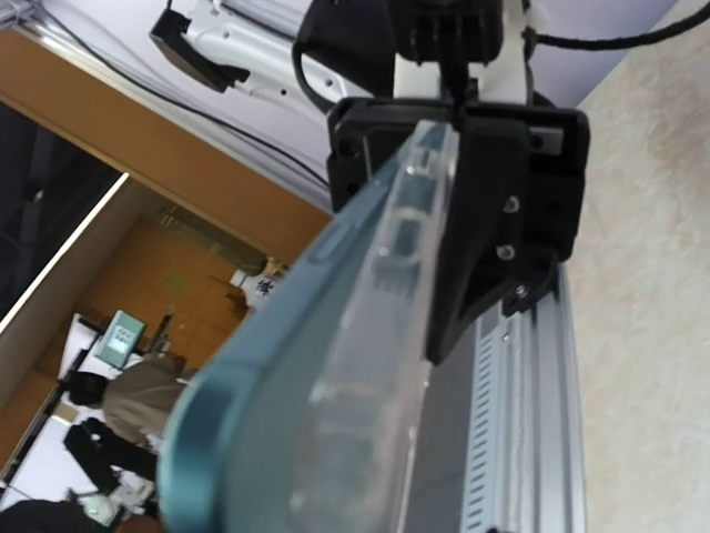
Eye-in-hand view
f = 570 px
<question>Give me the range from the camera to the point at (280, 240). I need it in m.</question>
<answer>1.768 meters</answer>
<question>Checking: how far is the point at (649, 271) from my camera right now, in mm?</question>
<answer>398 millimeters</answer>
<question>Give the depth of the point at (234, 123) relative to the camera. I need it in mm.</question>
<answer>822 millimeters</answer>
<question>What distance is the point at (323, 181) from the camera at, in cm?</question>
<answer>84.0 centimeters</answer>
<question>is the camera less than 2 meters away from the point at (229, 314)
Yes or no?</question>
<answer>no</answer>
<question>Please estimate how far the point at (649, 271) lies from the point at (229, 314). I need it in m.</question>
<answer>5.403 meters</answer>
